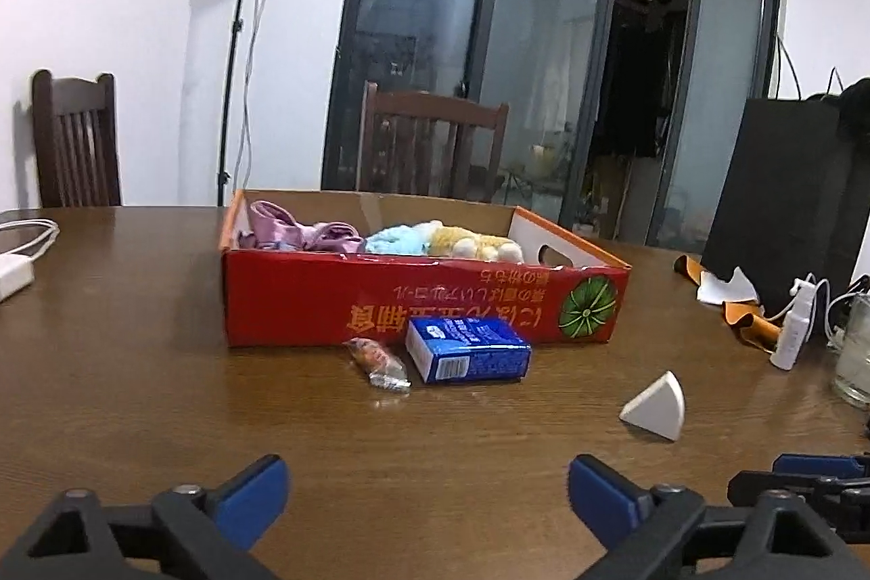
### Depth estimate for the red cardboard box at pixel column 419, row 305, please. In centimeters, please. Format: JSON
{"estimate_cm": 36}

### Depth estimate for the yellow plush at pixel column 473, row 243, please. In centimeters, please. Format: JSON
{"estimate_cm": 47}

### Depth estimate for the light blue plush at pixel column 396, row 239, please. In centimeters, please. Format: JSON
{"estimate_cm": 46}

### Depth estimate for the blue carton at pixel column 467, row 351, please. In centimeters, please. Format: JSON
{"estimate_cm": 33}

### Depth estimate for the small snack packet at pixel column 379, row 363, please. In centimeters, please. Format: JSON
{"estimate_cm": 32}

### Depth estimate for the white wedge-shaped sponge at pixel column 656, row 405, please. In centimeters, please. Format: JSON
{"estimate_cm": 31}

